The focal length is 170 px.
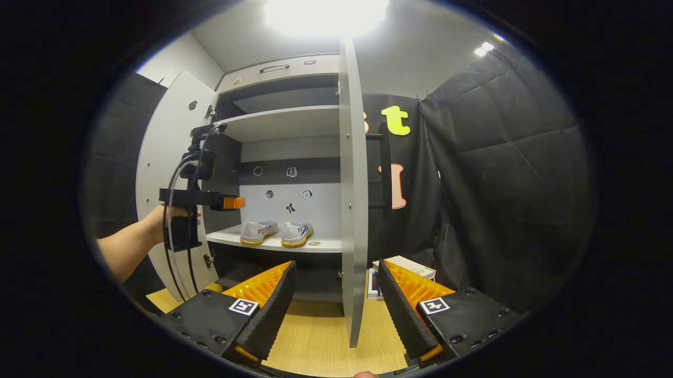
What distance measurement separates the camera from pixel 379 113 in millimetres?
1045

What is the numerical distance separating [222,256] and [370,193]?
0.871 meters

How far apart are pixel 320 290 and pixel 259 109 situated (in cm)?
86.9

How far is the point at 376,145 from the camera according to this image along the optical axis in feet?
3.351

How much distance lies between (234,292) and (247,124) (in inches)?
24.26

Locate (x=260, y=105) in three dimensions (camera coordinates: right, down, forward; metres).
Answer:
(-0.348, -0.447, 0.597)

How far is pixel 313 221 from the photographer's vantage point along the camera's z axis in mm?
717

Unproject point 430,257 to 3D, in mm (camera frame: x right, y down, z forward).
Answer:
(635, 503, 959)

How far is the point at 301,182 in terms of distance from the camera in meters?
0.718

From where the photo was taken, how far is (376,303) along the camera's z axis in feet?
1.707

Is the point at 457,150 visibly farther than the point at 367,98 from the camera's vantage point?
No

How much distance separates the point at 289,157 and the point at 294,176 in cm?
10.1

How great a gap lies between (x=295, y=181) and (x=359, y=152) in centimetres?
58.9

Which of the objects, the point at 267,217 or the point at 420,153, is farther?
the point at 420,153

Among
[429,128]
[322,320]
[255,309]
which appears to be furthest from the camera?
[429,128]

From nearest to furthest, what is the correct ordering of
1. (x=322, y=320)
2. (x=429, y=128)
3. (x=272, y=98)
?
(x=322, y=320) < (x=272, y=98) < (x=429, y=128)

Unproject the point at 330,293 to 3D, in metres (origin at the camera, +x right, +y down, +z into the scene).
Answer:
(-0.023, 0.349, 0.434)

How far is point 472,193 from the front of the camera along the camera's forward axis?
638 mm

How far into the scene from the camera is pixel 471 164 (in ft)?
2.049

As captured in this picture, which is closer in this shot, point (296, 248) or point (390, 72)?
point (296, 248)

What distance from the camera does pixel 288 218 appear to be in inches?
28.19

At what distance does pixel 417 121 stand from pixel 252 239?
1280mm

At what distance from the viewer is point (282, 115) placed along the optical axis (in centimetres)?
47.5
